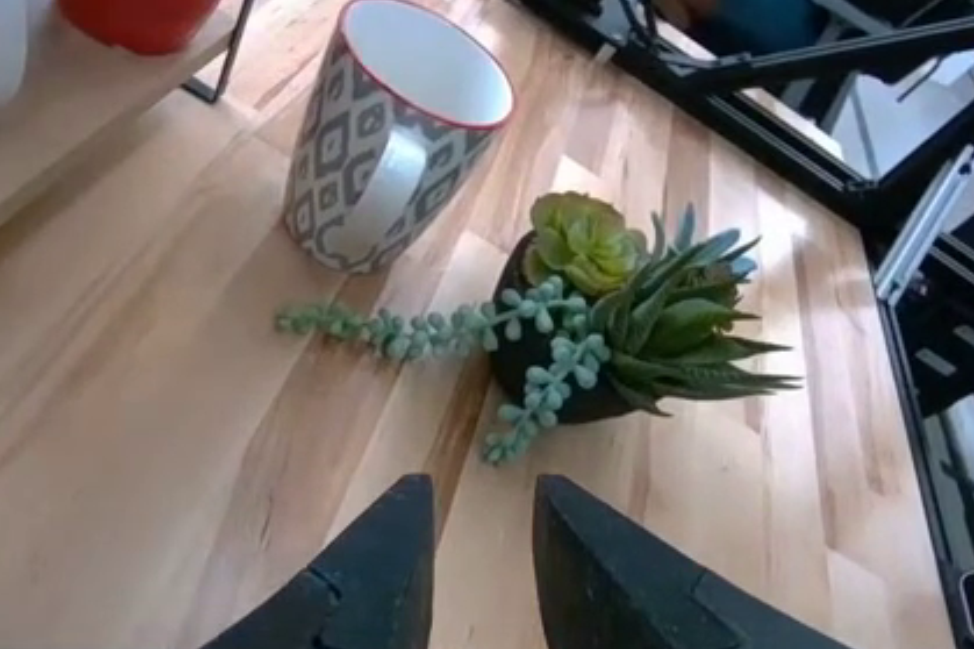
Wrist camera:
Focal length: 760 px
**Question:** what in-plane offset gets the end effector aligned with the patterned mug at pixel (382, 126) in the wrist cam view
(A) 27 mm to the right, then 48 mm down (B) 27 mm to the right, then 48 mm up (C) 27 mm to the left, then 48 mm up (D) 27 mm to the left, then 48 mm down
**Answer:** C

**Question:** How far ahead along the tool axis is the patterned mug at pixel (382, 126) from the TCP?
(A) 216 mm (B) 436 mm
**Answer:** A

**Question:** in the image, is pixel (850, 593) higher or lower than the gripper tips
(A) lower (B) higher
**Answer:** A

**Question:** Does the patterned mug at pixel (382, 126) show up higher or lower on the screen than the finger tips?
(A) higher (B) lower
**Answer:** A

